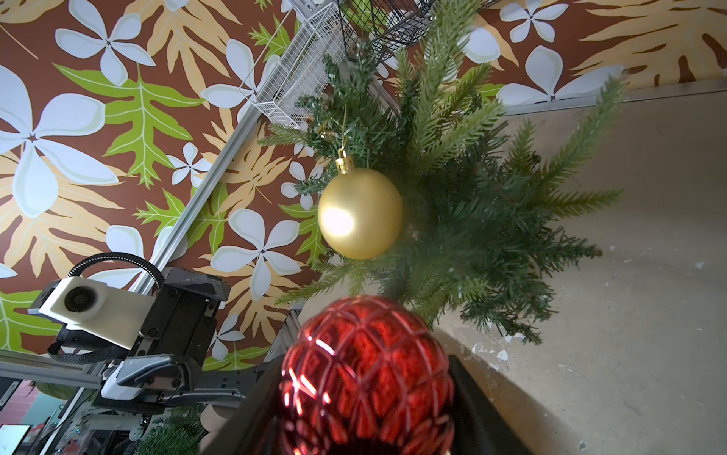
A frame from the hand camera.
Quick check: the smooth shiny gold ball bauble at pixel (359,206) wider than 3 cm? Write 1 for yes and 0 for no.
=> 1
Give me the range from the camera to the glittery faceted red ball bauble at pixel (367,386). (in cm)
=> 6.3 cm
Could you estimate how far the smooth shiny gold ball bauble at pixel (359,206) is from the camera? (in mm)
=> 154 mm
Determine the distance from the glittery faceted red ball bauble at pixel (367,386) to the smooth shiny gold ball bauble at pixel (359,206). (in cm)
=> 10.4 cm
